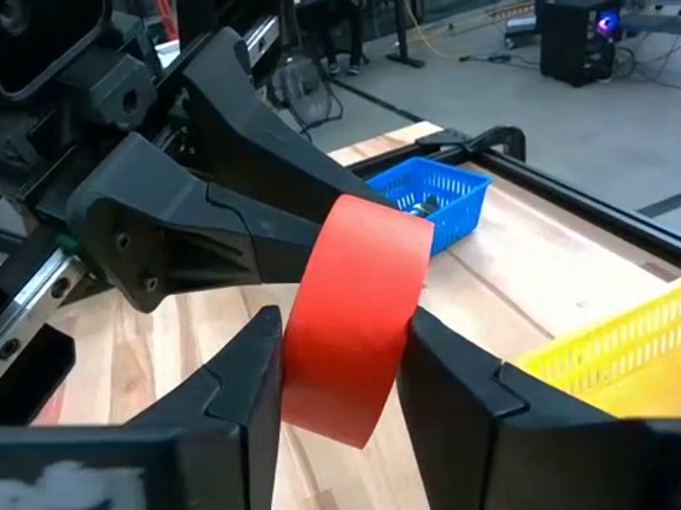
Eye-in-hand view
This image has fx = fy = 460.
**Question:** Of point x=325, y=94 and point x=266, y=476, which has the smaller depth?
**Answer:** Point x=266, y=476.

**Question:** Of point x=309, y=63 and point x=176, y=148, which has the smaller depth?
**Answer:** Point x=176, y=148.

**Question:** Of point x=498, y=88 and point x=14, y=296, which has the smaller depth?
**Answer:** Point x=14, y=296.

**Question:** So how far is point x=176, y=148 from point x=266, y=476 in centimetres?
**Answer:** Roughly 11.0 centimeters.

**Question:** what depth is point x=327, y=237 at
[centimetres]
**Answer:** Roughly 10.5 centimeters.

